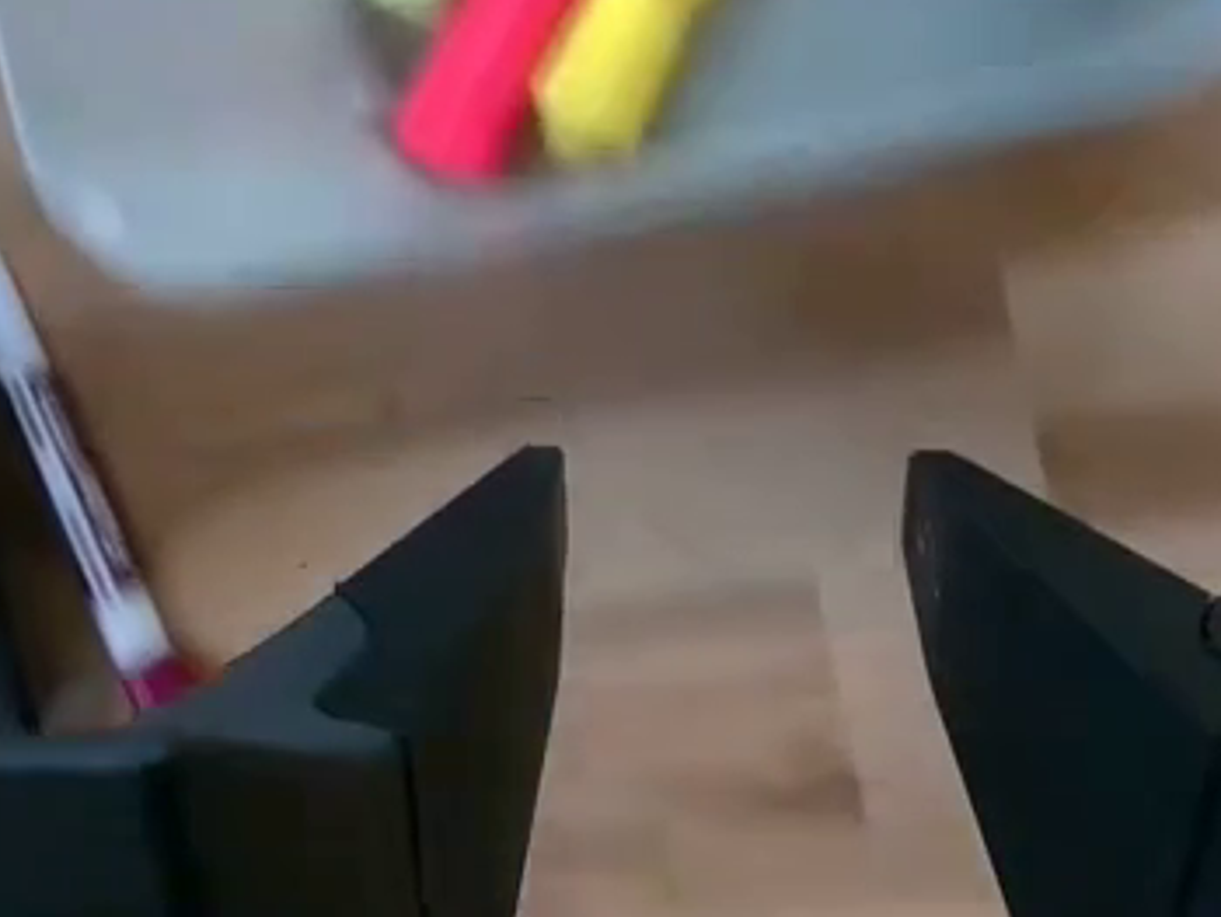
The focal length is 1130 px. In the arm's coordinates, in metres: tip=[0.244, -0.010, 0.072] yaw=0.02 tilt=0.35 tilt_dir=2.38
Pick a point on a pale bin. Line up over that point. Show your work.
Pale bin: at (692, 99)
Where the gripper would land: (832, 383)
Gap right in the picture ~ -0.023 m
Gap up in the picture ~ 0.045 m
Picture right, in the arm's axes = (cos(yaw), sin(yaw)) = (cos(0.02), sin(0.02)) = (1.000, 0.020)
Picture up, in the arm's axes = (-sin(yaw), cos(yaw)) = (-0.020, 1.000)
Move = gap right * picture right + gap up * picture up = -0.023 * (1.000, 0.020) + 0.045 * (-0.020, 1.000) = (-0.024, 0.045) m
Target = tip + move = (0.244, -0.010) + (-0.024, 0.045) = (0.220, 0.035) m
Distance to move = sqrt((-0.024)**2 + 0.045**2) = 0.051 m
Lined up before the move (within 0.02 m)? 0.051 >= 0.02, so no
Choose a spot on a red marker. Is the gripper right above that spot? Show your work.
Red marker: at (57, 475)
Where the gripper would land: (832, 383)
Gap right in the picture ~ -0.158 m
Gap up in the picture ~ -0.027 m
Picture right, in the arm's axes = (cos(yaw), sin(yaw)) = (cos(0.02), sin(0.02)) = (1.000, 0.020)
Picture up, in the arm's axes = (-sin(yaw), cos(yaw)) = (-0.020, 1.000)
Move = gap right * picture right + gap up * picture up = -0.158 * (1.000, 0.020) + (-0.027) * (-0.020, 1.000) = (-0.157, -0.030) m
Target = tip + move = (0.244, -0.010) + (-0.157, -0.030) = (0.087, -0.040) m
Distance to move = sqrt((-0.157)**2 + (-0.030)**2) = 0.160 m
Lined up (within 0.02 m)? 0.160 >= 0.02, so no
